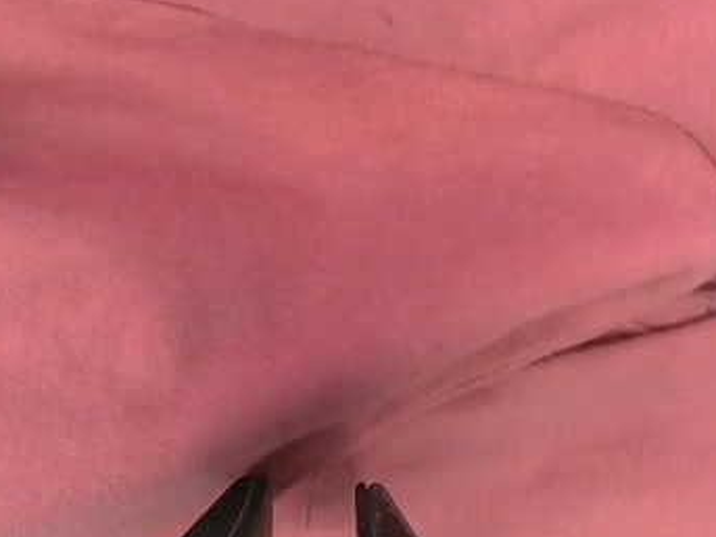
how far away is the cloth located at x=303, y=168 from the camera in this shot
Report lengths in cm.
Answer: About 13.3 centimeters from the camera.
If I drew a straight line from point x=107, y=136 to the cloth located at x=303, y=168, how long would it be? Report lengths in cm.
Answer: Looks like 3.1 centimeters.
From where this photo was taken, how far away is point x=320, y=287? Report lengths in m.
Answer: Its depth is about 0.131 meters.
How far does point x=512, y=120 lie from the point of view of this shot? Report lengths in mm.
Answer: Somewhere near 130 millimeters.
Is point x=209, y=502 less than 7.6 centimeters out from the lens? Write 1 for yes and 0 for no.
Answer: 0
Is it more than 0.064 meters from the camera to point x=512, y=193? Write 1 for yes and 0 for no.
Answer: 1
